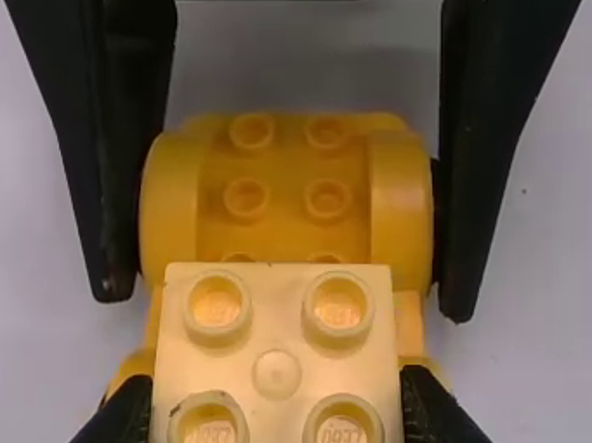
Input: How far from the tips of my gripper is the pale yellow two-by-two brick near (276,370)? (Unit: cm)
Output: 1.3 cm
